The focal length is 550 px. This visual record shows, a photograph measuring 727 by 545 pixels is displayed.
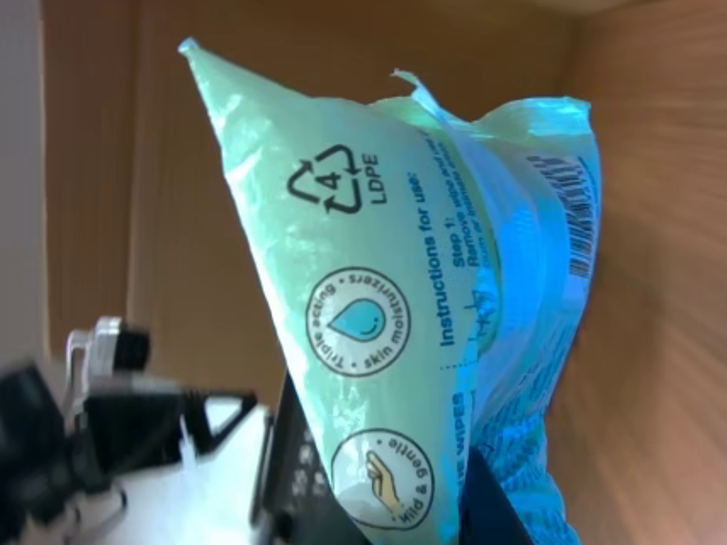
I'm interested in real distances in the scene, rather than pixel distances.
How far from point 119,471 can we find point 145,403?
0.05m

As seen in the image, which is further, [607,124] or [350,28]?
[350,28]

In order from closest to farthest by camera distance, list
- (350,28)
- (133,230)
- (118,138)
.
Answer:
(350,28)
(118,138)
(133,230)

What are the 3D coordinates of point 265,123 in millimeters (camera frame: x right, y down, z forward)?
(-12, -19, 72)

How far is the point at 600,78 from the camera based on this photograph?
0.59 meters

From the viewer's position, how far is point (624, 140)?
1.651 feet

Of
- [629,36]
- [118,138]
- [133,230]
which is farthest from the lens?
[133,230]

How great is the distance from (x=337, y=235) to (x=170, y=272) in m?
0.91

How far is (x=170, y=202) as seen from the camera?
2.878 feet

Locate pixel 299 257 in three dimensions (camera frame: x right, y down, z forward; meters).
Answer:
(-0.007, -0.002, 0.068)

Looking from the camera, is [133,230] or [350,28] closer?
[350,28]

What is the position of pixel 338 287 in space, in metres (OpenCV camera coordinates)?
(-0.003, 0.002, 0.067)

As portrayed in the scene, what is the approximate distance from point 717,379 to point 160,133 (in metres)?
0.78

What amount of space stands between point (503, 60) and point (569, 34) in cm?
9.2

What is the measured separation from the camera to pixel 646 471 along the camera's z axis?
364 mm

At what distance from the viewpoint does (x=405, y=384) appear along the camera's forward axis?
0.216 ft

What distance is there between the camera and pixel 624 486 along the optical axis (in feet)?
1.27

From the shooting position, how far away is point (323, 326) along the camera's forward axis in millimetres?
67

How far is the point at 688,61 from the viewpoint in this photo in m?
0.42

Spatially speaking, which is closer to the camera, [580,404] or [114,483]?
[114,483]

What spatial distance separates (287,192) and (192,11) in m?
0.80

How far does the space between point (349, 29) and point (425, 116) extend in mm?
696

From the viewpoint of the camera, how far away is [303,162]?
0.07 m
